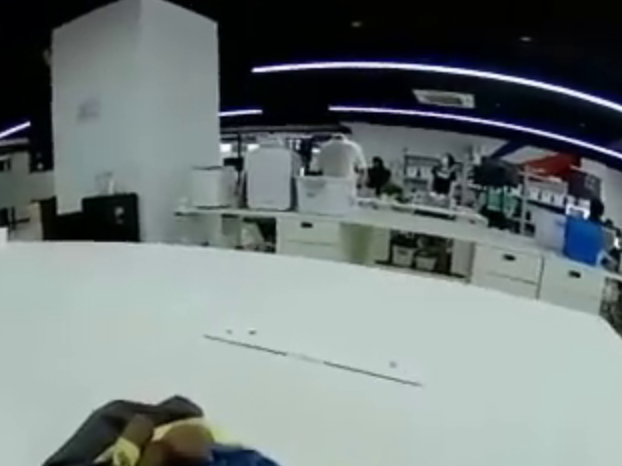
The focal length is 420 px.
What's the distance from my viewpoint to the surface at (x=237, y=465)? 0.21 meters.
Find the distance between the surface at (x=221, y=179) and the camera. 2.66 meters.
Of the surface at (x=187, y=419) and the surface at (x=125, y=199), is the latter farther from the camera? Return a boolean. True
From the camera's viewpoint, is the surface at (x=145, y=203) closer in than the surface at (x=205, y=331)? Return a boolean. False
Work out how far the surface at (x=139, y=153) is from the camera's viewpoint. 2.64 meters.
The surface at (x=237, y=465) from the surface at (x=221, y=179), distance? 2.55 meters.
